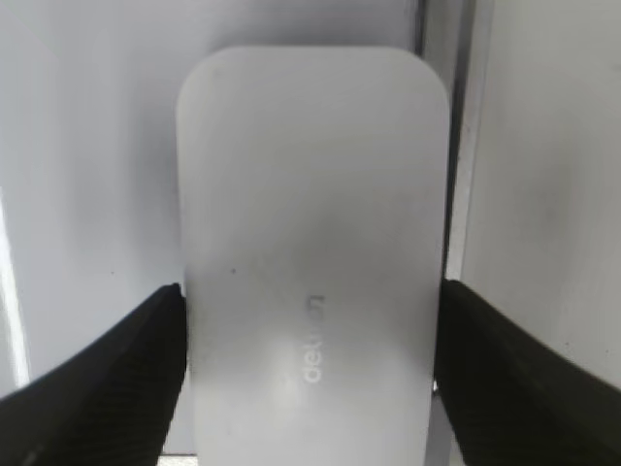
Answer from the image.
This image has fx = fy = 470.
Give me the depth of the surface at (454, 181). Measure in inches. roughly 5.7in
Compute the depth of the surface at (559, 86) in camera coordinates. Measure in inches. roughly 5.6in
From where the camera is, is the surface at (598, 126) the more distant one compared to the surface at (530, 364)? Yes or no? yes
Which is further off, the surface at (16, 131) or the surface at (147, 320)? the surface at (16, 131)
What's the camera depth reading for the surface at (29, 299) (inches)? roughly 6.1in
